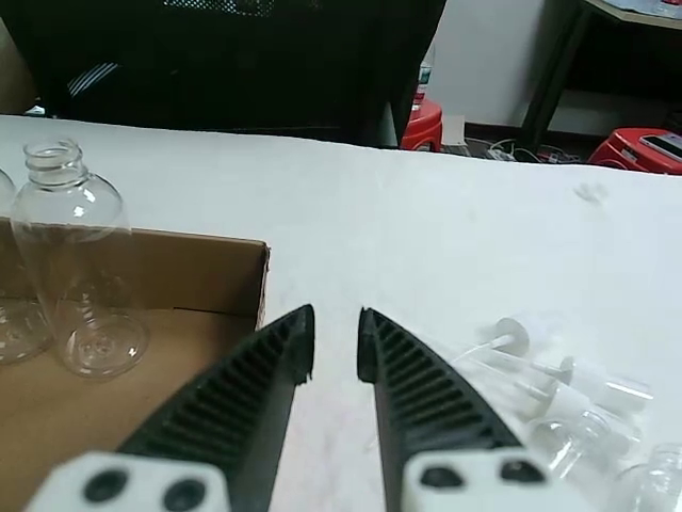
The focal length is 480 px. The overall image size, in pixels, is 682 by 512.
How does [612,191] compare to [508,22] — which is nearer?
[612,191]

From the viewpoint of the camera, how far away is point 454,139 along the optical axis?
1683mm

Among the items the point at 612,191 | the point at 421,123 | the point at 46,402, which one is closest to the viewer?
the point at 46,402

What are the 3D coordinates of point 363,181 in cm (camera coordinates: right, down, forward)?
(2.5, -6.3, 45.3)

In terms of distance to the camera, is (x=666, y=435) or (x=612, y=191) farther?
(x=612, y=191)

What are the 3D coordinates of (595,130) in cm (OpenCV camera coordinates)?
(95.9, -44.1, 180.5)

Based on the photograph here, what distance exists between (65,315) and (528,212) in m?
0.364

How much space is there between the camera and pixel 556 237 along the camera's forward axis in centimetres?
40.4

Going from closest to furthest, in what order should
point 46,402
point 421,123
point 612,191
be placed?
point 46,402 < point 612,191 < point 421,123

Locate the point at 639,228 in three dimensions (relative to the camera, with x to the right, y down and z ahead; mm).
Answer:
(263, -18, 423)

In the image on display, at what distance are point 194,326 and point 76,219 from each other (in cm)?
11.3

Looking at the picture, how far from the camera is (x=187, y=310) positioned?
0.313 m

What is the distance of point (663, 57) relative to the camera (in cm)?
159.8

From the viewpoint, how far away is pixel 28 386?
0.872 feet

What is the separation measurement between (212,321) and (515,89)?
1721 millimetres

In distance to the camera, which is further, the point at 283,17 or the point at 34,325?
the point at 283,17

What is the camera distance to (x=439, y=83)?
174.7 centimetres

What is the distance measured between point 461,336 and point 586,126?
5.830ft

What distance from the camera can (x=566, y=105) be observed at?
175.0cm

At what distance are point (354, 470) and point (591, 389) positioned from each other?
152mm

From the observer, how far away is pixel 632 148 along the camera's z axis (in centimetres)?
139.8

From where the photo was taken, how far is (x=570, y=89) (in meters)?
1.702

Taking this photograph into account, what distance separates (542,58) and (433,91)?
0.379 m
